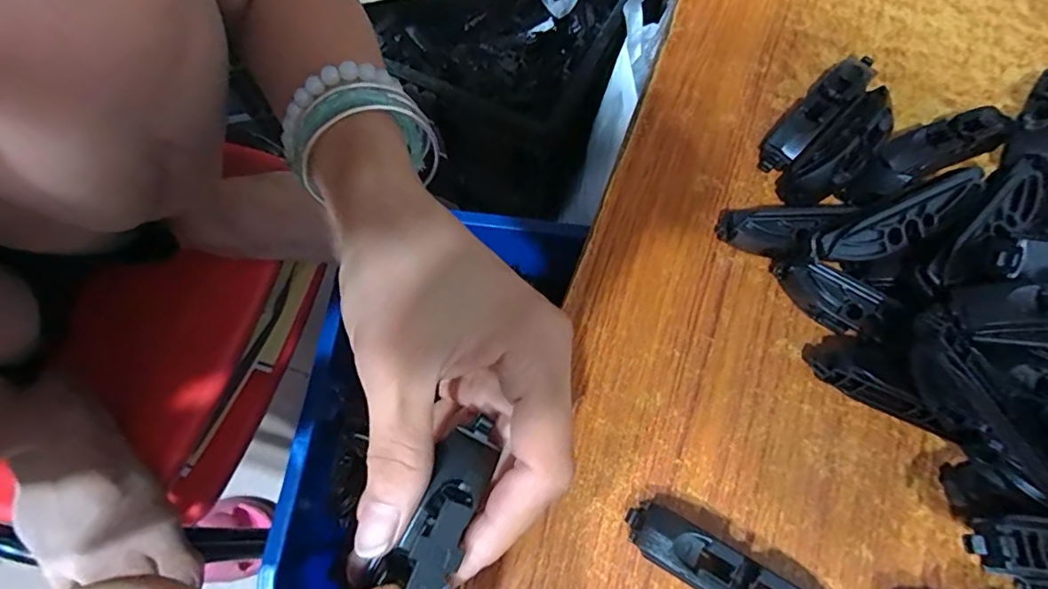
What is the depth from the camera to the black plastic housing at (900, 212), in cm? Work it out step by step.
Edge pixels: (813, 255), (983, 180)
True size parallel to the image plane ≈ 7.4 cm
Size in the image = √((983 - 813)² + (255 - 180)²) = 186 px
Focal length ≈ 530 px
Distance = focal length · true size / size in the image = 530 · 7.4 / 186 = 21.1 cm
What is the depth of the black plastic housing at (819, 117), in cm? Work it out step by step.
Edge pixels: (758, 167), (871, 58)
True size parallel to the image plane ≈ 7.7 cm
Size in the image = √((871 - 758)² + (167 - 58)²) = 157 px
Distance = focal length · true size / size in the image = 530 · 7.7 / 157 = 26.0 cm
